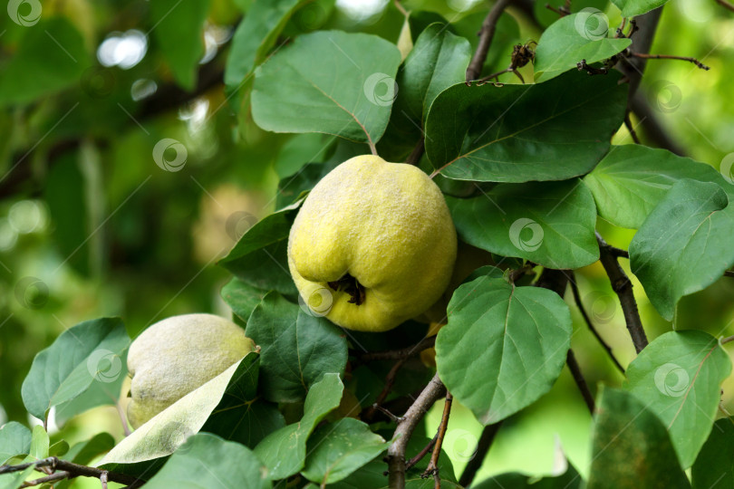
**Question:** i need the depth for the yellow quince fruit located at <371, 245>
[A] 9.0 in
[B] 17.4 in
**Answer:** [B] 17.4 in

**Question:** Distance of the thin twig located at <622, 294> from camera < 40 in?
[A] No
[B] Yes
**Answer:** [B] Yes

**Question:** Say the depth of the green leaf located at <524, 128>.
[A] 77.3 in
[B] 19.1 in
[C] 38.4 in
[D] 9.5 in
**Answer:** [B] 19.1 in

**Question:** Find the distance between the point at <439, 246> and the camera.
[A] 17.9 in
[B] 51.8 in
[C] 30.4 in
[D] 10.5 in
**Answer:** [A] 17.9 in

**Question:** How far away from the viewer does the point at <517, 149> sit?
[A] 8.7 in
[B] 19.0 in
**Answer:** [B] 19.0 in

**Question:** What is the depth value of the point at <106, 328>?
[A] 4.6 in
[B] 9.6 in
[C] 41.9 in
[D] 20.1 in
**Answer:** [D] 20.1 in

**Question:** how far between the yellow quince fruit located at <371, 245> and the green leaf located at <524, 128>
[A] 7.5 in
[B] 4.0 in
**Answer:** [B] 4.0 in

